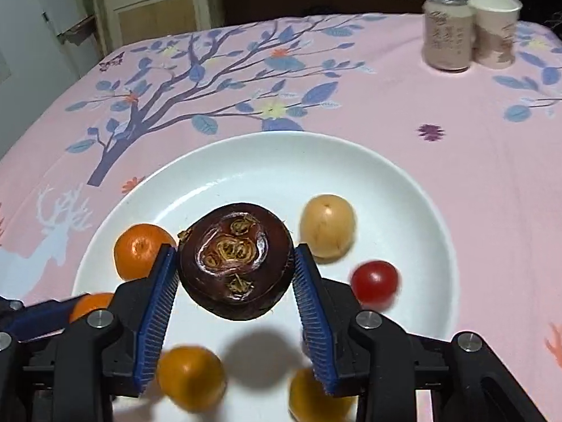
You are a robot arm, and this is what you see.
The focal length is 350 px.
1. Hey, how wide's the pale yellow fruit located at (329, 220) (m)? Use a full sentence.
To grasp the pale yellow fruit located at (329, 220), the gripper must open about 0.037 m.
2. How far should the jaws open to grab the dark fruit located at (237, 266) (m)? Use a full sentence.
The estimated width of the dark fruit located at (237, 266) is 0.039 m.
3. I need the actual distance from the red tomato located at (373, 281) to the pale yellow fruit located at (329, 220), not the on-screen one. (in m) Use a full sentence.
Measured in 3D, the distance from the red tomato located at (373, 281) to the pale yellow fruit located at (329, 220) is 0.049 m.
